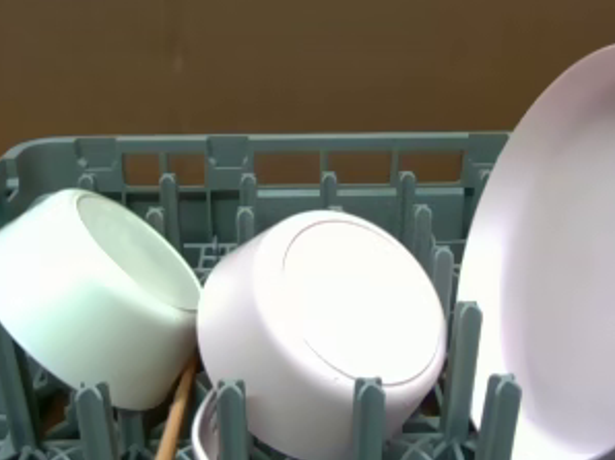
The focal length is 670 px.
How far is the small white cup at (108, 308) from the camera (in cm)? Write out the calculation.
True span ≈ 10.3 cm
Endpoints: (19, 219), (176, 376)
Apparent span = √((176 - 19)² + (376 - 219)²) = 222 px
Distance = focal length × true span / apparent span = 670 × 10.3 / 222 = 31.1 cm
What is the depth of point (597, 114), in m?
0.308
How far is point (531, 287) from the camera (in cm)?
33.7
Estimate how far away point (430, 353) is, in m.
0.292
